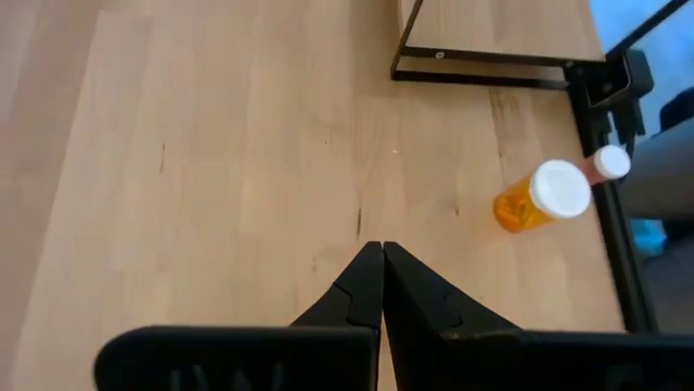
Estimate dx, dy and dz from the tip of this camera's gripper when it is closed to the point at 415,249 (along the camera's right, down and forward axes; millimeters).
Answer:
(46, 23, 189)

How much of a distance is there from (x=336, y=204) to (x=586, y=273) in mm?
234

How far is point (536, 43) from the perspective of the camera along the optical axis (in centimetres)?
32.4

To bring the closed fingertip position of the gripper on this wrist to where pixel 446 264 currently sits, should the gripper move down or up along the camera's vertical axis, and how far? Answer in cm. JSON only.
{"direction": "down", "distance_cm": 3.6}

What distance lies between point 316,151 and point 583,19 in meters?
0.29

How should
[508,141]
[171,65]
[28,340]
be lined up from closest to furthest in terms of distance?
[28,340], [171,65], [508,141]

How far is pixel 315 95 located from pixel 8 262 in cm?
27.0

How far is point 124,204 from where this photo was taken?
0.906ft

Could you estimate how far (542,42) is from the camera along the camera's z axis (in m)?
0.33

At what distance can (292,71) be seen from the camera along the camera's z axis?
0.33 metres

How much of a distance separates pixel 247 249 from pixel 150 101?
0.518 ft

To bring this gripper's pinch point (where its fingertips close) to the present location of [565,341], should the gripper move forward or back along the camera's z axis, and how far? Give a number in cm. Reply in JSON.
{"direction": "back", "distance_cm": 7.5}

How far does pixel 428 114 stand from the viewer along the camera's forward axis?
1.114 feet

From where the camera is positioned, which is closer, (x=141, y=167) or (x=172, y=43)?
(x=141, y=167)

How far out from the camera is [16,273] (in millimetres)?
252

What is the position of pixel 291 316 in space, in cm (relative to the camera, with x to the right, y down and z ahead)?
(-4.5, 9.0, 26.9)

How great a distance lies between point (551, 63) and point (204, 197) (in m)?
0.34

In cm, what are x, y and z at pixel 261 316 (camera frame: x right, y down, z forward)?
(-6.7, 8.9, 26.6)

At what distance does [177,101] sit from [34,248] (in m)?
0.16

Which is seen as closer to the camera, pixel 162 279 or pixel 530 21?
pixel 162 279

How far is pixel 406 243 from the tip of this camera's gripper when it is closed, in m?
0.19

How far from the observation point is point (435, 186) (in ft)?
1.04

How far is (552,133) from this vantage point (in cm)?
35.4

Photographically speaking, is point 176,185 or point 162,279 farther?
point 176,185

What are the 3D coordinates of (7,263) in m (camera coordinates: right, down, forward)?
(-0.250, 0.047, 0.253)

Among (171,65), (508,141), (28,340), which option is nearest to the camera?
(28,340)

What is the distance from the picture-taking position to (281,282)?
0.28 meters
